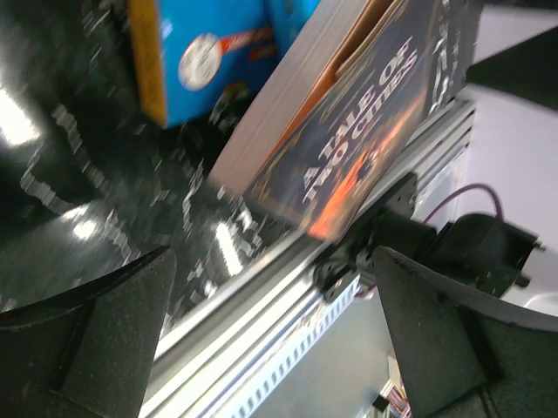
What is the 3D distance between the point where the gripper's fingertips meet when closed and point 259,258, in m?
0.128

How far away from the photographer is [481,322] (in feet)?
0.239

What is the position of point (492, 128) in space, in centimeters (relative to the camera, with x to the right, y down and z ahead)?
(34.6, -13.7, 54.9)

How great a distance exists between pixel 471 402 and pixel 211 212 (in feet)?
0.577

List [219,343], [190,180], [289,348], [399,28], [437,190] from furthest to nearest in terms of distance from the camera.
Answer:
[437,190]
[289,348]
[219,343]
[190,180]
[399,28]

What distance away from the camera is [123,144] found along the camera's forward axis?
0.168 meters

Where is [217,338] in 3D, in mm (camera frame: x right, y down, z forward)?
(-50, 100, 268)

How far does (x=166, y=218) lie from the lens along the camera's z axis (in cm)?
20.0

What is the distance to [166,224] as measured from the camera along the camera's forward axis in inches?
7.92

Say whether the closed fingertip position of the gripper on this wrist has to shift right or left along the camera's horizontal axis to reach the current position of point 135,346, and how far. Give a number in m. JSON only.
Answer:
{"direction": "left", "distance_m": 0.044}

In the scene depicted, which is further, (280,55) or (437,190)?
(437,190)

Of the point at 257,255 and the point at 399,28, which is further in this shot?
the point at 257,255

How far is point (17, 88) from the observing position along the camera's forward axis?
13.2 cm

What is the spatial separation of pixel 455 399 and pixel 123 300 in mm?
93

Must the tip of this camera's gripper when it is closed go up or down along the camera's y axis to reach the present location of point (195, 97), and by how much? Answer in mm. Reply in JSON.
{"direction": "up", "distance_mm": 73}

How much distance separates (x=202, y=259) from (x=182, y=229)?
31mm

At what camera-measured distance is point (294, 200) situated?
0.625 feet

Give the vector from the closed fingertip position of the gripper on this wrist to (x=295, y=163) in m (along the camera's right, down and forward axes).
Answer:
(0.009, -0.043, 0.016)

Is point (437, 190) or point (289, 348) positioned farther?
point (437, 190)

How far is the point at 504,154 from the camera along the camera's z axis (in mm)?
556

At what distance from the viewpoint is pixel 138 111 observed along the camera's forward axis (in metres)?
0.169

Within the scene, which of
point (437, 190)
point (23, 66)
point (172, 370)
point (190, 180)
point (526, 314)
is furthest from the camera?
point (437, 190)

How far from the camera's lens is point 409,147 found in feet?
1.447

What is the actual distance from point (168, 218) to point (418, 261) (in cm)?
24.6

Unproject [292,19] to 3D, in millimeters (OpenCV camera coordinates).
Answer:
(5, -86, 151)

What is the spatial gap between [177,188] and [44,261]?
0.247 ft

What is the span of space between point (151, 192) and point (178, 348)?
123 millimetres
